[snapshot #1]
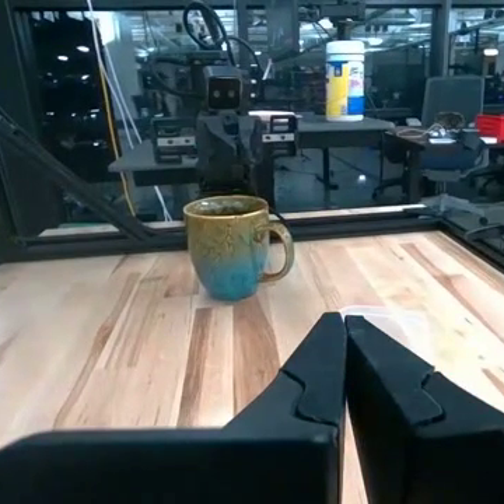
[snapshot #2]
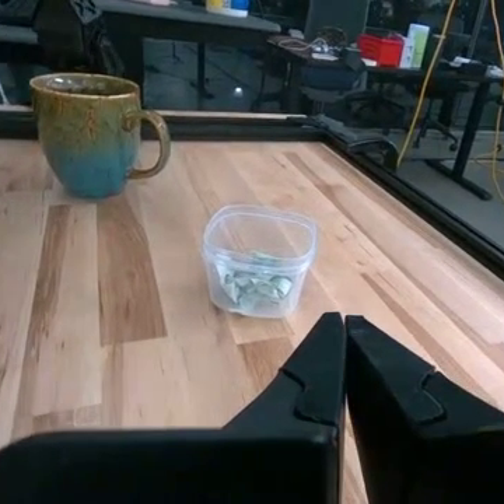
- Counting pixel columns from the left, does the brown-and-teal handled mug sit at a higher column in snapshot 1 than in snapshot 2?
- Yes.
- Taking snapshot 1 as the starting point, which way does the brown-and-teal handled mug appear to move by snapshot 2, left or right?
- Left.
